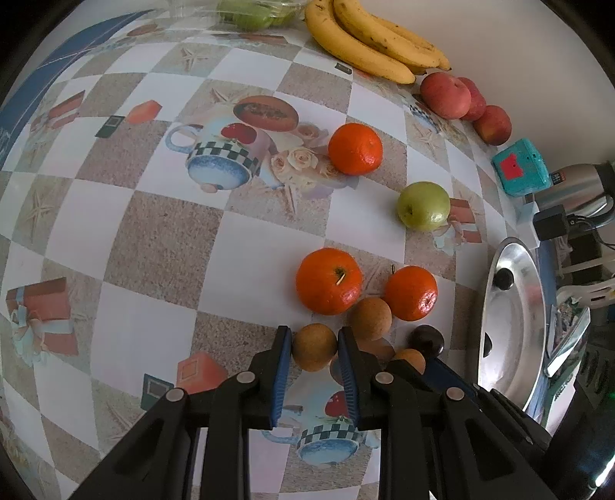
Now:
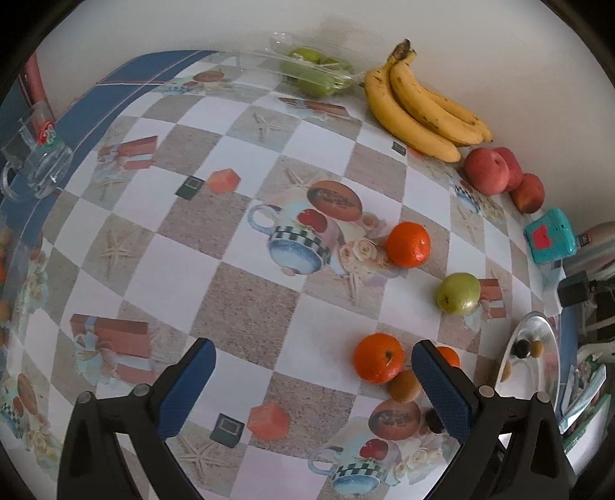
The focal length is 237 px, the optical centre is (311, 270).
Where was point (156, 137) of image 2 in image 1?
[83, 92]
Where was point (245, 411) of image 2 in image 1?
[173, 369]
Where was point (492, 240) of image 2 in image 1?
[457, 161]
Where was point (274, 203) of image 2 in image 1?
[195, 122]
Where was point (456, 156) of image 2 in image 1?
[409, 77]
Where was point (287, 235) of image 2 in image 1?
[209, 150]
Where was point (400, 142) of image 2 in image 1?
[345, 64]
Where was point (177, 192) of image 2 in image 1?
[97, 134]
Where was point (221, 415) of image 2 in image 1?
[147, 377]
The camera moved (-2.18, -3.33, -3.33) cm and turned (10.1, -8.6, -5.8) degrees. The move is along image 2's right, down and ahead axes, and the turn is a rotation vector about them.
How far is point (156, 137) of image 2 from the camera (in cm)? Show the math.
Match in image 1: (83, 92)
Lens distortion: too large to triangulate
Estimated depth ~ 19.2 cm
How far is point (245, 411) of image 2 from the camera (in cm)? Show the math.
Match in image 1: (173, 369)
Lens distortion: too large to triangulate
Estimated depth ~ 14.2 cm
